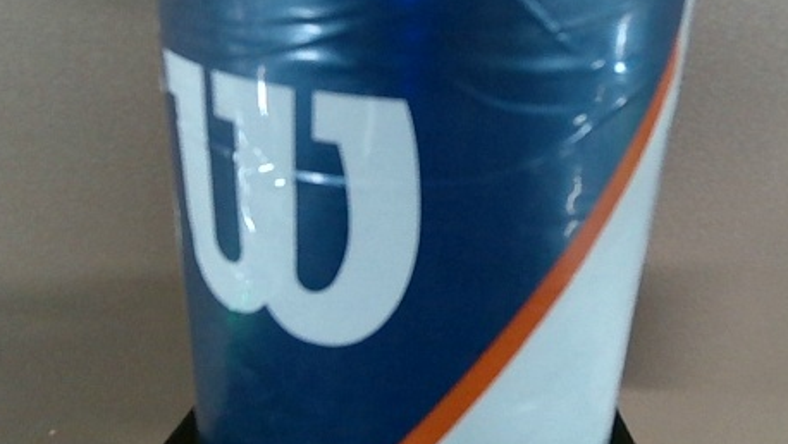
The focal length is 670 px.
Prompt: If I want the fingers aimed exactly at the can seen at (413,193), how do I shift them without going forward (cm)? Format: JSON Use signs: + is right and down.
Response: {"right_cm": 0.5, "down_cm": -6.3}

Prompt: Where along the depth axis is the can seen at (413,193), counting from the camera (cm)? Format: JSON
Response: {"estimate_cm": 9.0}

